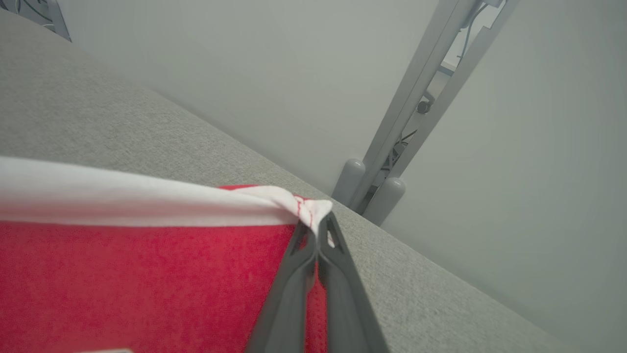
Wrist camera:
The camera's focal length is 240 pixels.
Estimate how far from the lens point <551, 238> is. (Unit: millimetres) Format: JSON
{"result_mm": 318}

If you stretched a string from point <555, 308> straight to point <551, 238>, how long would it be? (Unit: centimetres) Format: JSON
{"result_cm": 14.3}

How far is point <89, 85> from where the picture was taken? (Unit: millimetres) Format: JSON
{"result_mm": 185}

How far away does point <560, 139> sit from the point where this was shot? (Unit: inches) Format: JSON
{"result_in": 10.2}

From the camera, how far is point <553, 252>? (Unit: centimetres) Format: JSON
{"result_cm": 32.6}

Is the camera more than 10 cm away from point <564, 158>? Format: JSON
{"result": true}

